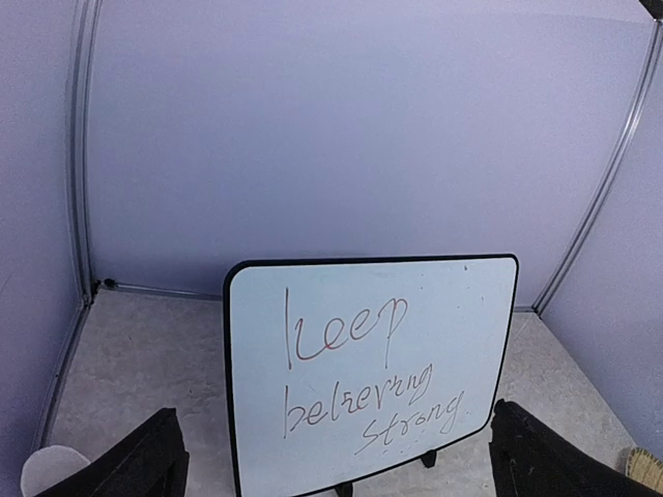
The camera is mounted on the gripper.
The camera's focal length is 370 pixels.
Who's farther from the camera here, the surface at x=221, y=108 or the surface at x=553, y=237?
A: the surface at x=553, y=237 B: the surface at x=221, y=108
A: the surface at x=553, y=237
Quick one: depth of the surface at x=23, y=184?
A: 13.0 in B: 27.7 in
A: 13.0 in
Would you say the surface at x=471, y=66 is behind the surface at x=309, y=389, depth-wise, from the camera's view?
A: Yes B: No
A: Yes
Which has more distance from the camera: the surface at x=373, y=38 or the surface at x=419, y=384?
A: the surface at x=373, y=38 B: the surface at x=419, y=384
A: the surface at x=373, y=38
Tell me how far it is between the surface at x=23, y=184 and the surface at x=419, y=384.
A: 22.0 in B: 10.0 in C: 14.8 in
A: 22.0 in
